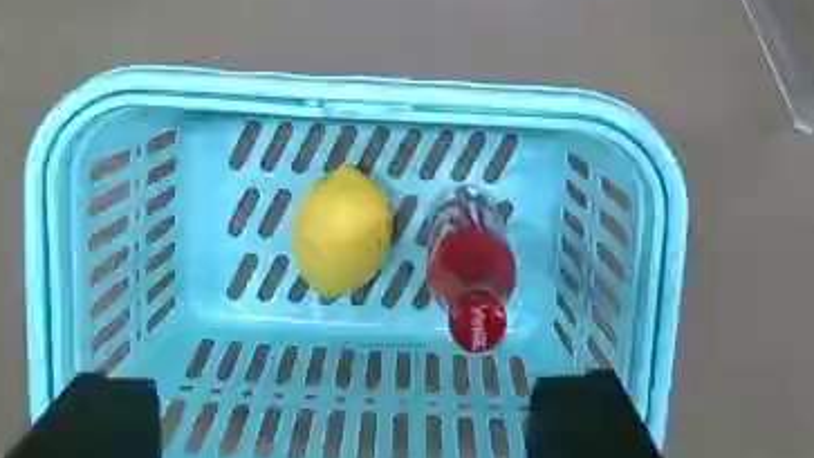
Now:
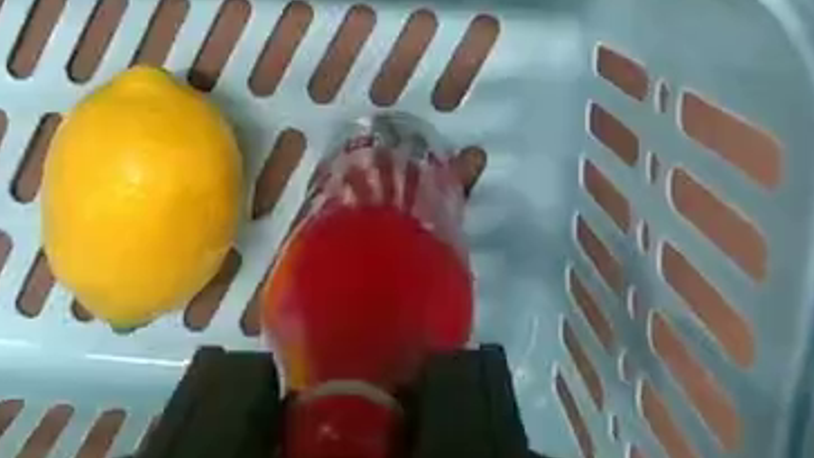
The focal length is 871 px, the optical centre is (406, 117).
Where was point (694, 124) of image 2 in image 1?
[605, 190]
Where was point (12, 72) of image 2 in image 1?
[263, 169]
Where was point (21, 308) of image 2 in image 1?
[261, 296]
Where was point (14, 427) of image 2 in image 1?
[270, 358]
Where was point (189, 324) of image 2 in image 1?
[355, 302]
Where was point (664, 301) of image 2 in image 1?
[598, 266]
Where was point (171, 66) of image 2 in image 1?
[349, 163]
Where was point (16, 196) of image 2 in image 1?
[262, 234]
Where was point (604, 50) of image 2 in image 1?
[570, 154]
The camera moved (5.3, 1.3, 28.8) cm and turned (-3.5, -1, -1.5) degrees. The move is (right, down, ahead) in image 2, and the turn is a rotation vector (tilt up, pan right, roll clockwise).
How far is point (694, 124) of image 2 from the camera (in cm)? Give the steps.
In image 1: (605, 190)
Lens distortion: small
Without the rotation = (605, 190) rotated by (3.5, 1, 1.5) degrees = (619, 142)
Shift in x = 619 - 694 = -75 px
Pixels from centre = 619 - 406 = 213 px
Depth = (focal length * move right - pixels from centre * move ahead) / shift = (871 * 5.3 - 213 * 28.8) / (-75) = (4616.3 - 6134.4) / (-75) = -1518.1 / (-75) = 20.2 cm
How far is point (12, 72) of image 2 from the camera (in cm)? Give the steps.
In image 1: (263, 169)
Lens distortion: small
Without the rotation = (263, 169) rotated by (3.5, 1, 1.5) degrees = (278, 112)
Shift in x = 278 - 12 = 266 px
Pixels from centre = 278 - 406 = -128 px
Depth = (focal length * move right - pixels from centre * move ahead) / shift = (871 * 5.3 - (-128) * 28.8) / 266 = (4616.3 - (-3686.4)) / 266 = 8302.7 / 266 = 31.2 cm
